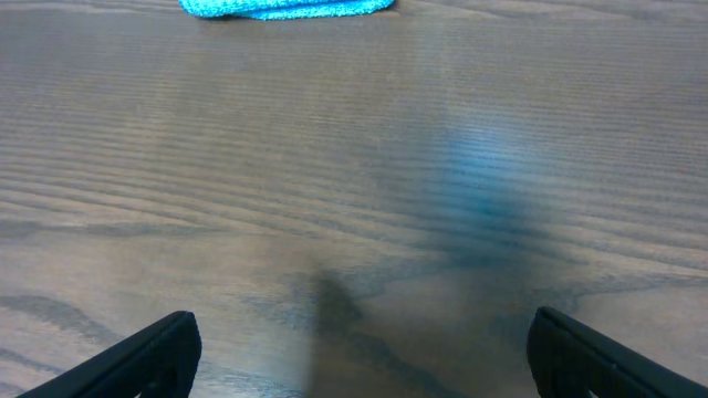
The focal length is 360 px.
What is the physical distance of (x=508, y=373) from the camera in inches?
6.15

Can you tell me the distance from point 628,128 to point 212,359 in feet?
0.844

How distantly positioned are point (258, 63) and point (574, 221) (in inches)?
8.86

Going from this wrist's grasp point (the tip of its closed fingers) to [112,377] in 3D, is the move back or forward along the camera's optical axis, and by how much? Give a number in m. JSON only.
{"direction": "back", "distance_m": 0.031}

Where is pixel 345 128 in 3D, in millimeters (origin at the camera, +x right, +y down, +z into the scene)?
(-7, -44, 224)

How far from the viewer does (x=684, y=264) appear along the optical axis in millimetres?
170

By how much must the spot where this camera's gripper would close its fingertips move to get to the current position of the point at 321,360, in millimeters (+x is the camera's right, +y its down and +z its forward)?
(-16, 41, 70)

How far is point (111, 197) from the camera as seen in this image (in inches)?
8.51

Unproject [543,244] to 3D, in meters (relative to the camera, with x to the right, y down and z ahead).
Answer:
(0.094, 0.023, 0.180)

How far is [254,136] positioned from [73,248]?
12.1 centimetres

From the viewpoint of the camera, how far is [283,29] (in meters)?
0.271

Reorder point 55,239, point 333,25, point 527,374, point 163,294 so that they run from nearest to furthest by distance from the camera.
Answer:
point 527,374 → point 163,294 → point 55,239 → point 333,25

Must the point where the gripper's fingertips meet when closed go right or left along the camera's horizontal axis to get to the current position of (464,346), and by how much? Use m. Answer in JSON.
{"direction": "right", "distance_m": 0.050}

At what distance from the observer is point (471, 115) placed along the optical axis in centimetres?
21.9

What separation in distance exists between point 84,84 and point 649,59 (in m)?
0.391

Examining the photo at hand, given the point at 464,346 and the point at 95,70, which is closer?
the point at 464,346

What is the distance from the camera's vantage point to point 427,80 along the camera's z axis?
23.5 cm

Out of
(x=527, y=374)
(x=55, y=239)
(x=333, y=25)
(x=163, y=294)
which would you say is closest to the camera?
(x=527, y=374)

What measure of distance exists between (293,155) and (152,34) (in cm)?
17.5

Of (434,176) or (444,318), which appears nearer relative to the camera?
(444,318)

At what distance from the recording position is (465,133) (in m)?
0.214

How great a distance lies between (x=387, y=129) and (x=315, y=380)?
14.3 centimetres

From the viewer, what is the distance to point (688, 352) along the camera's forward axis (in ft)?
0.504

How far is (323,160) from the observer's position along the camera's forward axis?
0.704ft

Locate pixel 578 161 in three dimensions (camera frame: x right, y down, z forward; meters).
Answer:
(0.123, -0.021, 0.199)

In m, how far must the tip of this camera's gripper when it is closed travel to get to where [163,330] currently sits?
0.046
